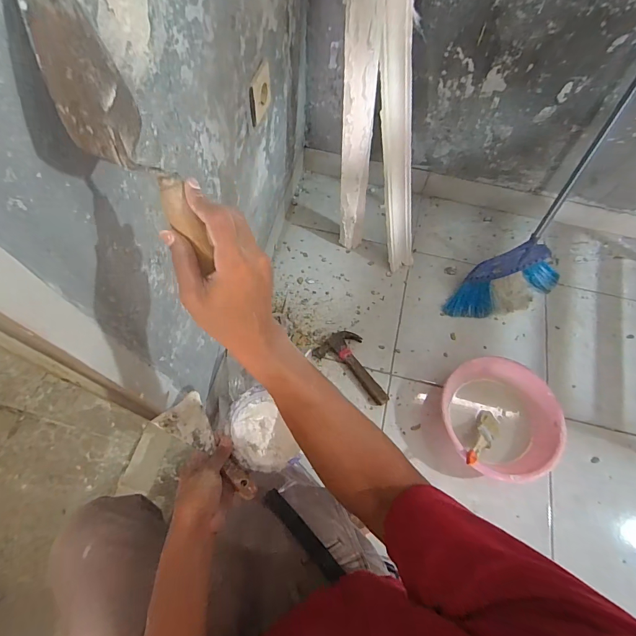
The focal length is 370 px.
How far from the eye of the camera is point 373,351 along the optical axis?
988mm

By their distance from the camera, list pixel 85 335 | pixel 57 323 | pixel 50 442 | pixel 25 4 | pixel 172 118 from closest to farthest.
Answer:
pixel 25 4
pixel 57 323
pixel 85 335
pixel 172 118
pixel 50 442

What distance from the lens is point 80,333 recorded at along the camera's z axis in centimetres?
37.1

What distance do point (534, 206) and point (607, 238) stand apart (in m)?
0.251

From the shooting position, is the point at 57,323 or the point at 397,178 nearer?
the point at 57,323

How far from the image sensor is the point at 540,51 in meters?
0.800

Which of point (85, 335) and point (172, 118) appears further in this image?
point (172, 118)

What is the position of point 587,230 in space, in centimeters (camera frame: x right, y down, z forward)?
(84.5, -27.5, 115.5)

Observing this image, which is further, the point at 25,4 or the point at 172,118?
the point at 172,118

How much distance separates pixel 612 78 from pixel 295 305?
88.7 cm

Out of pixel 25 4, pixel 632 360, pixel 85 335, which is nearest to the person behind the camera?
pixel 25 4

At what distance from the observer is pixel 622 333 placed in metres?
1.031

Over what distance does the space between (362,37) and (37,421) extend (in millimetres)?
1110

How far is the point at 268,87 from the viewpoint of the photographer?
69.6cm

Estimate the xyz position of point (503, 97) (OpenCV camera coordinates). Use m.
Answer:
(0.453, -0.540, 0.904)

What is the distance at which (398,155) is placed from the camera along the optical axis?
2.870ft

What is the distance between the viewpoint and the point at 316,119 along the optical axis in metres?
1.069

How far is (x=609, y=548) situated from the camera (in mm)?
826

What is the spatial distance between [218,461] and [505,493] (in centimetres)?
67.2

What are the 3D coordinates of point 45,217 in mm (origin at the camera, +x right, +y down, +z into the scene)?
(-222, -82, 301)

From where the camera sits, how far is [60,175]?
305 mm

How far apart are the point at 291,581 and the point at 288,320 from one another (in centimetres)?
61.9

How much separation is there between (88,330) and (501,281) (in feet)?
3.385
